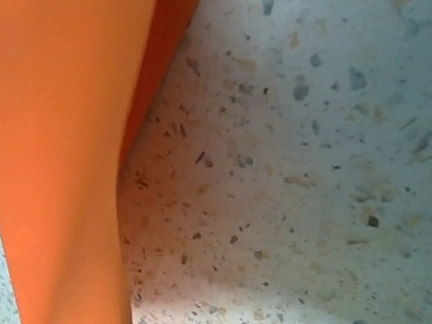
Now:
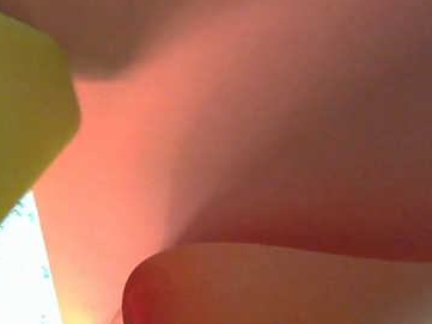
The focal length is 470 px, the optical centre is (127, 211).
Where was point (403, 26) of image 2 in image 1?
out of view
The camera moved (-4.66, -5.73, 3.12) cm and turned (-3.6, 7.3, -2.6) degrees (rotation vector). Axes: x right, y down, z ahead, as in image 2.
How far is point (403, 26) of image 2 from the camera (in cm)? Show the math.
Match in image 1: out of view, so can't triangulate
Depth by eye ≈ 5.8 cm
